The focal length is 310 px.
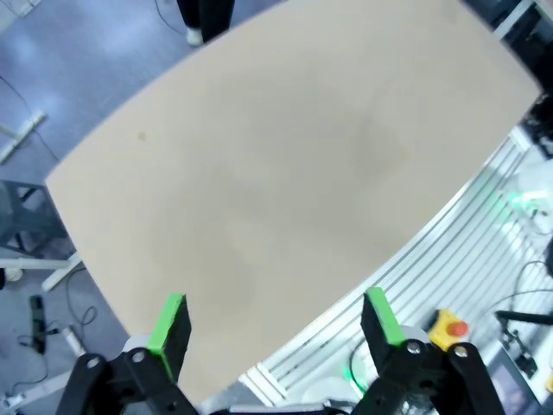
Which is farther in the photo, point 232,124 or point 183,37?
point 183,37

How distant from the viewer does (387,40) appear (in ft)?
2.057

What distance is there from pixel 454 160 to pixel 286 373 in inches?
23.58

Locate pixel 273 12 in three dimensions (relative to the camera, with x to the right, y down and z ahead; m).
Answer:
(-0.003, -0.483, 0.644)

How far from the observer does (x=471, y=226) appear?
0.697 meters

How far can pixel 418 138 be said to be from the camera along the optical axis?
58.9 centimetres

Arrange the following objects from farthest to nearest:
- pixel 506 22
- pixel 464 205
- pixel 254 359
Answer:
1. pixel 506 22
2. pixel 464 205
3. pixel 254 359

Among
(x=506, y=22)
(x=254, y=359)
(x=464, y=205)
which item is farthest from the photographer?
(x=506, y=22)

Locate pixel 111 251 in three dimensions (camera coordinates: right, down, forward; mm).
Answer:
(-325, 73, 568)

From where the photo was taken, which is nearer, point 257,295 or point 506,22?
point 257,295

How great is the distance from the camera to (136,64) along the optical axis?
1.618 meters

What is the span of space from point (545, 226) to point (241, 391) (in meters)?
1.419

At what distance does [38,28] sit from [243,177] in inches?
105.45

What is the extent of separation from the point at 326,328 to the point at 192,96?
0.585m

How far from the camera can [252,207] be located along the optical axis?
1.889 feet

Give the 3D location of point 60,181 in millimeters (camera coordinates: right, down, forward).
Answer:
(-486, -76, 594)

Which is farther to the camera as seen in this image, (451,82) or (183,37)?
(183,37)

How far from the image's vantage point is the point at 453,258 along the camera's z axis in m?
0.687

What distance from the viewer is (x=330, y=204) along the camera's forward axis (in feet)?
1.880

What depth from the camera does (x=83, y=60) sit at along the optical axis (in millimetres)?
1642

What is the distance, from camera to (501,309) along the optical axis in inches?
26.13

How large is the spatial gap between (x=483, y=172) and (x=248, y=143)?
631mm

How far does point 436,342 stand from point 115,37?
2.299 metres
